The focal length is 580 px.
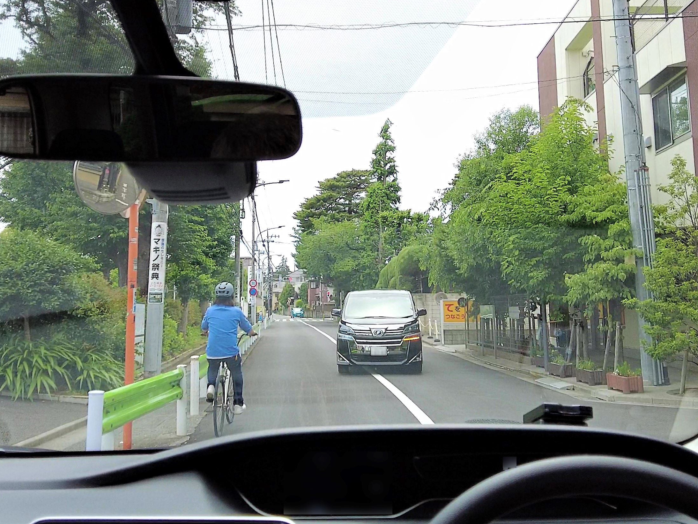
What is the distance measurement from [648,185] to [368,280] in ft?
32.6

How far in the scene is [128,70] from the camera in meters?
2.03

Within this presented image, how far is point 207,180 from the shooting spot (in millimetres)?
2203

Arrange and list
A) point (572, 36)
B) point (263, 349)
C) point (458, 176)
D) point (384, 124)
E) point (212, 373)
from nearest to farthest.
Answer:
1. point (384, 124)
2. point (572, 36)
3. point (212, 373)
4. point (458, 176)
5. point (263, 349)

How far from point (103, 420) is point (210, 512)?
1.73 meters

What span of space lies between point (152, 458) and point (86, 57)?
5.50 ft

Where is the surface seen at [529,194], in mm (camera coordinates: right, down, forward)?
(1861, -692, 6036)

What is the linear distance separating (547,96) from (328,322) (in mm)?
12471

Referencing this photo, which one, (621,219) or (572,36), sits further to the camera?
(621,219)

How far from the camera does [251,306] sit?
25.5 metres

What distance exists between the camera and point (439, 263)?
12.0 m

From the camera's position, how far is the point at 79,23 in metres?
2.42

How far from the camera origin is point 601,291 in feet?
16.8

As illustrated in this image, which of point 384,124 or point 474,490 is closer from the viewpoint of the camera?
point 474,490

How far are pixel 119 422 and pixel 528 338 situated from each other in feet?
11.5

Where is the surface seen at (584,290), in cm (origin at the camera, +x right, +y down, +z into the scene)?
(215, 26, 531)

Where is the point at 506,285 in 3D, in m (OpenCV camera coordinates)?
(1.59, 0.24, 5.88)

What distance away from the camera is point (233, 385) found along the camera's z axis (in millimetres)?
5058

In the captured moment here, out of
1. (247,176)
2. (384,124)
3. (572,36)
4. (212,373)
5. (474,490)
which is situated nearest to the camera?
(474,490)

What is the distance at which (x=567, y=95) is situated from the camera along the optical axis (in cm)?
537

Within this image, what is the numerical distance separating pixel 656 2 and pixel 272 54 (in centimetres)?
335

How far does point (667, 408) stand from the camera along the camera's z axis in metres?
3.25

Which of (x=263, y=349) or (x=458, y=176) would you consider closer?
(x=458, y=176)
